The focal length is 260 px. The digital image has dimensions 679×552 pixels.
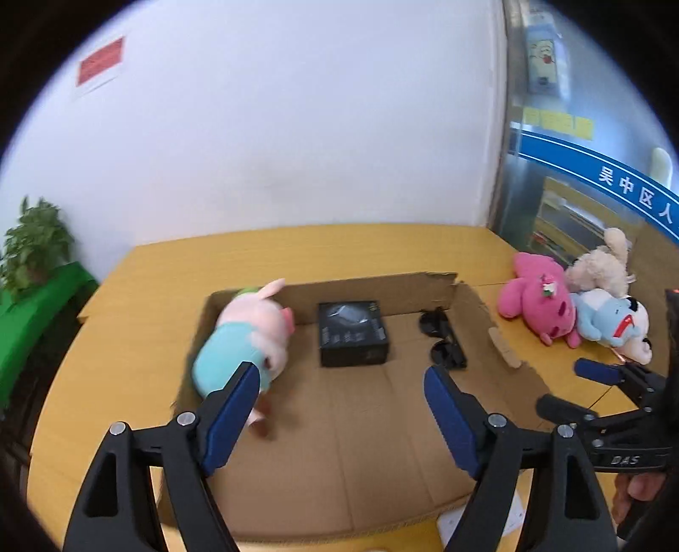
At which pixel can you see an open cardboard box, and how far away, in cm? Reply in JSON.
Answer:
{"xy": [368, 289], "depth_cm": 43.7}

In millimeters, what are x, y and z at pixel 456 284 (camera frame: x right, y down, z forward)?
(219, -18, 460)

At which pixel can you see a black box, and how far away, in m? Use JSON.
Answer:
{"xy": [353, 333], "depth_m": 0.367}

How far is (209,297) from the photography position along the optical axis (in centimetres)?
37.2

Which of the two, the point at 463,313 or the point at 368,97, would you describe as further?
the point at 368,97

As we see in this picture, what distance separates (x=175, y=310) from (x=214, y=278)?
0.13 m

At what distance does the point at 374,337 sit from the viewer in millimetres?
364

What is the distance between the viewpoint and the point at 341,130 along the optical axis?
26.27 inches

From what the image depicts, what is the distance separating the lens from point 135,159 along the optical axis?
55.4cm

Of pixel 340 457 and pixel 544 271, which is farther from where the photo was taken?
pixel 544 271

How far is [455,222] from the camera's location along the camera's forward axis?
0.93 meters

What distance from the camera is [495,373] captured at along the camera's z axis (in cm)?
34.8

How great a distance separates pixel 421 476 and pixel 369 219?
2.555 feet

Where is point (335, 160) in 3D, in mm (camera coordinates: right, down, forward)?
(-16, -406, 722)

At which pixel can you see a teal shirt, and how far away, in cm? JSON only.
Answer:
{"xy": [246, 340], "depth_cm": 28.3}

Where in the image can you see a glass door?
(572,170)

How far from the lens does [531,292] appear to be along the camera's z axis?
436mm

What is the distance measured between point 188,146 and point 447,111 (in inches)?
32.82

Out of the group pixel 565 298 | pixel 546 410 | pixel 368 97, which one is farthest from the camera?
pixel 368 97

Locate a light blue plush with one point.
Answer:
(610, 321)

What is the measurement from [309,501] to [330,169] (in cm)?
80.1

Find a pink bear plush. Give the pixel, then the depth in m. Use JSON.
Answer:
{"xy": [538, 297], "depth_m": 0.409}

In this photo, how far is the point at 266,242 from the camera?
0.72 meters
